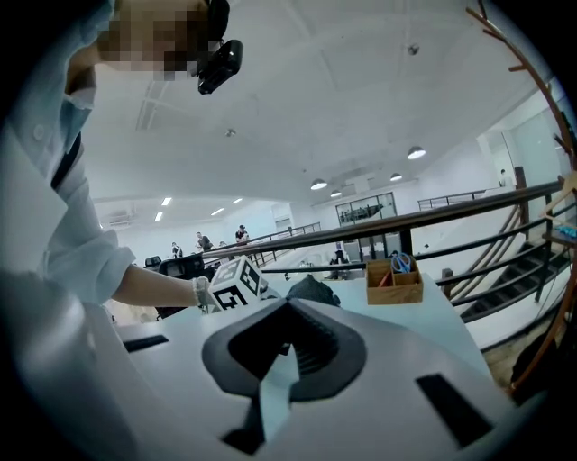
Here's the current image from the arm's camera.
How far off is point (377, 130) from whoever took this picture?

3.17 metres from the camera.

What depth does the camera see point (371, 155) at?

The camera is 4.60 metres from point (371, 155).

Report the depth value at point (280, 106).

I'd estimate 2.28 metres.

